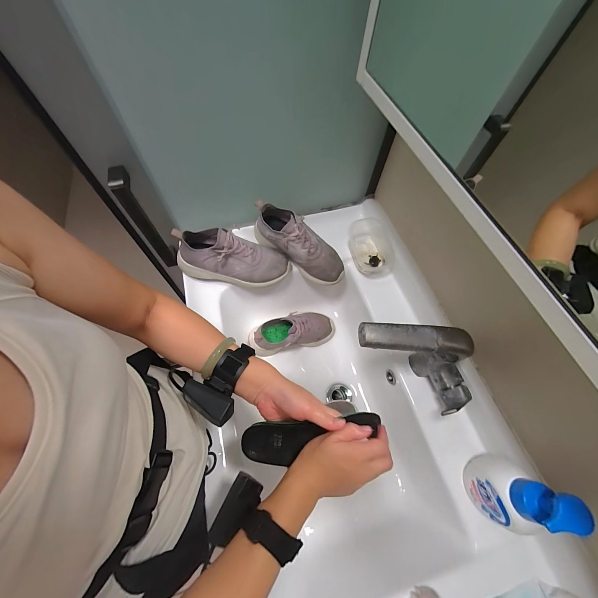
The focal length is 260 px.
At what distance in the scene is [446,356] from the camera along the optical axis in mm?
397

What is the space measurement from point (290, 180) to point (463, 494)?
2.091 feet

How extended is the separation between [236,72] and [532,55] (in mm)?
616

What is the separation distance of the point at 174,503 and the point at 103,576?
0.077 meters

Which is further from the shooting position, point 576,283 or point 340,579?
point 576,283

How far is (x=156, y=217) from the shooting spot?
0.580 meters

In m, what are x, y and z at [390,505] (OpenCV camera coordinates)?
(0.175, 0.393, 0.491)

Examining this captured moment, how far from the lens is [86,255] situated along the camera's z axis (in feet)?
0.840

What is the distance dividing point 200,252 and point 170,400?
0.270 metres

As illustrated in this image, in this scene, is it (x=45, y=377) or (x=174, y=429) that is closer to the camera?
(x=45, y=377)

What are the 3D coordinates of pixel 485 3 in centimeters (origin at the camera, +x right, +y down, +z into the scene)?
(24.3, -38.4, 33.6)

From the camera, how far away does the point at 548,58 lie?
1.688ft

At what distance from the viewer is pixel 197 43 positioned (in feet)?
0.792

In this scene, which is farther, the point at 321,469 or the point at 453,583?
the point at 453,583

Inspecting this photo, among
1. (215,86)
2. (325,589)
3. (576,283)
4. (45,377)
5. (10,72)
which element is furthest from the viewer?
(576,283)

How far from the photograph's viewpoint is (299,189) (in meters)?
0.565

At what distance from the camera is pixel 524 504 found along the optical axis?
0.326m

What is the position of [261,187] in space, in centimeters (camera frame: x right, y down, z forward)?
(-8.1, -24.2, 56.1)

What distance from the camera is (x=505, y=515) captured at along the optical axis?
35.0 cm

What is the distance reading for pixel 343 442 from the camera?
32.5cm

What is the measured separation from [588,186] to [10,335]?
0.744 metres

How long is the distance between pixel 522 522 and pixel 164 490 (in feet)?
1.522

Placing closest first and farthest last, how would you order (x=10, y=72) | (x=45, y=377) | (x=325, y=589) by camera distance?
(x=45, y=377)
(x=10, y=72)
(x=325, y=589)
